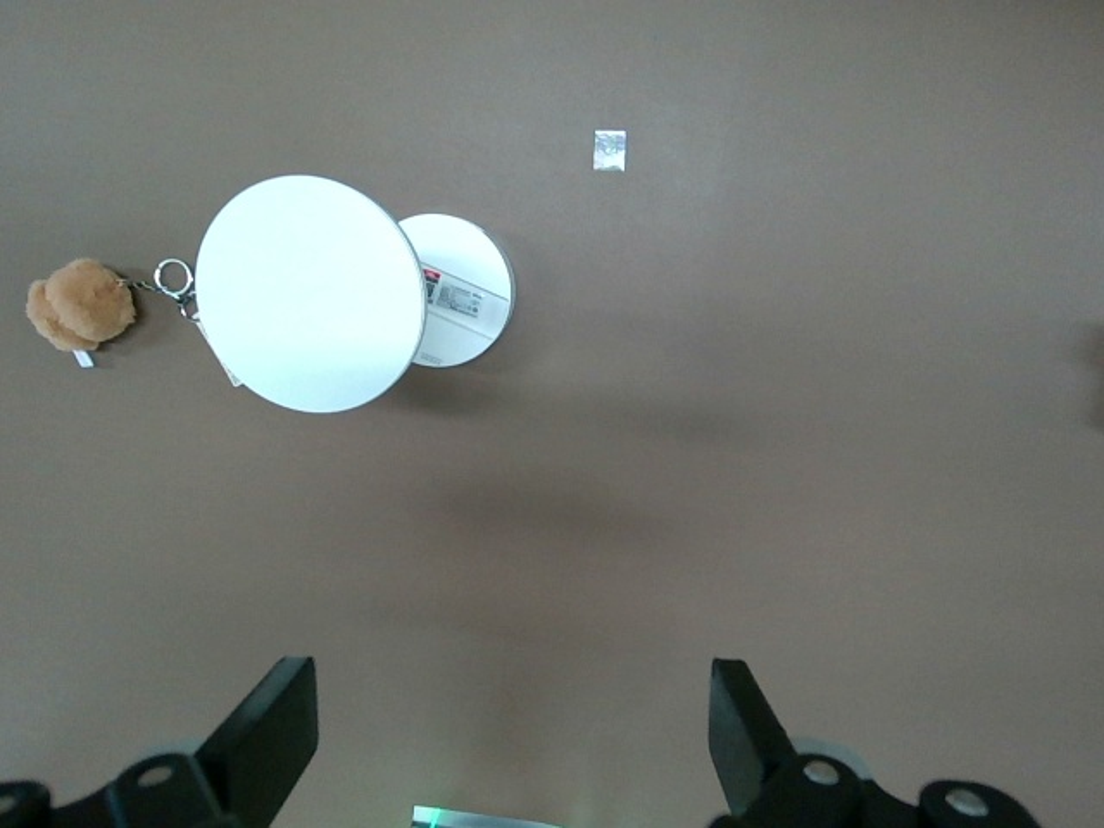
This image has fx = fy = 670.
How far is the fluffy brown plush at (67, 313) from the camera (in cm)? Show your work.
Actual size ≈ 7.5 cm
Endpoints: (38, 332), (120, 281)
Size in the image = √((120 - 38)² + (332 - 281)²) = 97 px
Distance from the camera = focal length · actual size / size in the image = 670 · 7.5 / 97 = 51.8 cm
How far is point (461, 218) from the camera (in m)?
0.531
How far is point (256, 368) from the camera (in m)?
0.339
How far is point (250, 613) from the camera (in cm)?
62.0
